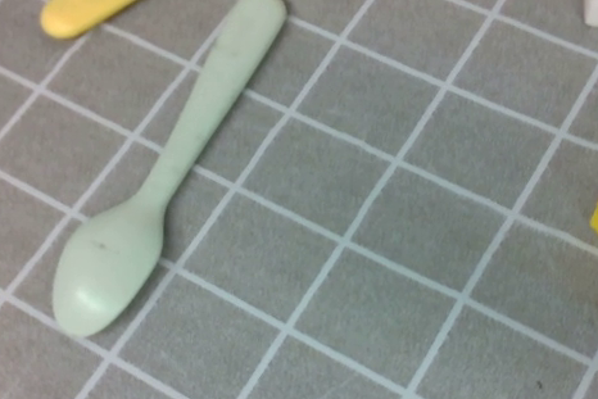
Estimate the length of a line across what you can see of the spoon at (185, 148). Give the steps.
True size ≈ 15.6 cm
Edge pixels: (60, 327), (285, 7)
Size in the image = √((285 - 60)² + (327 - 7)²) = 391 px
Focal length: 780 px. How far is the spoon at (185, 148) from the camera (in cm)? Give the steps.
Depth = focal length × true size / size in the image = 780 × 15.6 / 391 = 31.1 cm
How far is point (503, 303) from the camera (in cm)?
27.0
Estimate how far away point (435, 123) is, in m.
0.302
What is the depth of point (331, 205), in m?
0.291
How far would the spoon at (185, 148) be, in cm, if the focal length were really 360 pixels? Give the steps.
Depth = focal length × true size / size in the image = 360 × 15.6 / 391 = 14.4 cm
